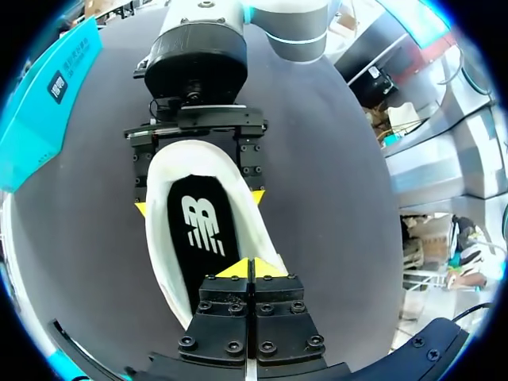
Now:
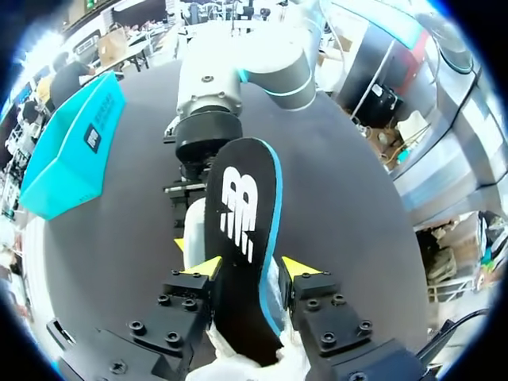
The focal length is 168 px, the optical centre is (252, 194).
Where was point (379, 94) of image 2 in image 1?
[374, 76]
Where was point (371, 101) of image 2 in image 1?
[366, 81]
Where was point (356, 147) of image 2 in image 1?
[356, 119]
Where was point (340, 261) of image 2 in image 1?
[331, 240]
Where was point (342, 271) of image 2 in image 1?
[332, 251]
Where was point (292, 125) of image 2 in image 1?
[290, 80]
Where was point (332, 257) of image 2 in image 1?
[323, 235]
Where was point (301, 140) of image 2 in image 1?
[299, 99]
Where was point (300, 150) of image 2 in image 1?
[297, 109]
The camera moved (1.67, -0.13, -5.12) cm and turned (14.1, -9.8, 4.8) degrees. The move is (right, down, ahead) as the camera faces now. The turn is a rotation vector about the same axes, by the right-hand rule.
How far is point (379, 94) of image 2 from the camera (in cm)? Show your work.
In image 1: (374, 76)
Lens distortion: too large to triangulate
Depth ~ 117.2 cm
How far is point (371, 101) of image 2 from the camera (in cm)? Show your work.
In image 1: (366, 81)
Lens distortion: too large to triangulate
Depth ~ 130.4 cm
